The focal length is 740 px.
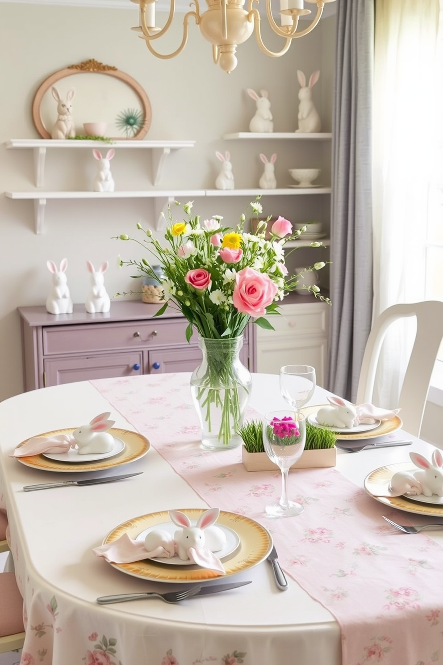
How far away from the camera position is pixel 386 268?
3533 mm

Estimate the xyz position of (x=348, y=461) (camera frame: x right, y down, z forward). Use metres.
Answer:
(0.29, 0.29, 1.70)

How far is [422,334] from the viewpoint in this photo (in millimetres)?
2234

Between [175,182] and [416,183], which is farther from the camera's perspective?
[175,182]

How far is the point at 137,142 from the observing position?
3.72 m

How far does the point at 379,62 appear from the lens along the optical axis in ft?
11.5

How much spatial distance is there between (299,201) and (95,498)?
124 inches

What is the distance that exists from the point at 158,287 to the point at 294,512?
103 inches

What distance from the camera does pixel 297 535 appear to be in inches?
52.1

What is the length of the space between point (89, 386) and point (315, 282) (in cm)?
221

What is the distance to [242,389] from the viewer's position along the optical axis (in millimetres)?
1745

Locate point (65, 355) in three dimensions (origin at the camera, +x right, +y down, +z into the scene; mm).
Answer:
(-733, 106, 3496)

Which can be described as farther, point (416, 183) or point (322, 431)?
point (416, 183)

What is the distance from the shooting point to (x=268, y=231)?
4191mm

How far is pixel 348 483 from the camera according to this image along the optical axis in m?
1.56

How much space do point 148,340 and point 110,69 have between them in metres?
1.42

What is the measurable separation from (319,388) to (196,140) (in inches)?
86.2

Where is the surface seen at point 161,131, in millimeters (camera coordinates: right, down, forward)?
(-321, -1083, 4008)

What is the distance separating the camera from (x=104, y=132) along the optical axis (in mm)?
3764

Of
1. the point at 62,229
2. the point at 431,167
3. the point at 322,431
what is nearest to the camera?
the point at 322,431

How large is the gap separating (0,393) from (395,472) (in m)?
2.82

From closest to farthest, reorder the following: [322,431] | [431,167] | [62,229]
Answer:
[322,431]
[431,167]
[62,229]

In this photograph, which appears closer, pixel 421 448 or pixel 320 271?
pixel 421 448
